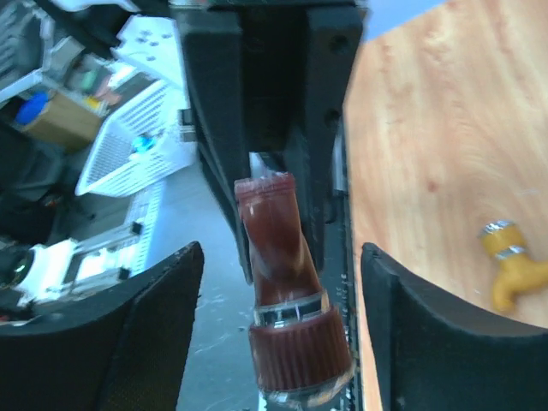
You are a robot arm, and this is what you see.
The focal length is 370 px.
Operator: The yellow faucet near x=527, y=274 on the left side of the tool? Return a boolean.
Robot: False
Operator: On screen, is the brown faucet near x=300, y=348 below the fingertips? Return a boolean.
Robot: True.
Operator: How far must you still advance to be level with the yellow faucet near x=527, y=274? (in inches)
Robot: 3.7in.
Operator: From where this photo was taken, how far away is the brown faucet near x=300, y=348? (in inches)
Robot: 4.8in.
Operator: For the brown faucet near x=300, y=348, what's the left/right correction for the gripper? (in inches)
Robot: Right 0.3in.
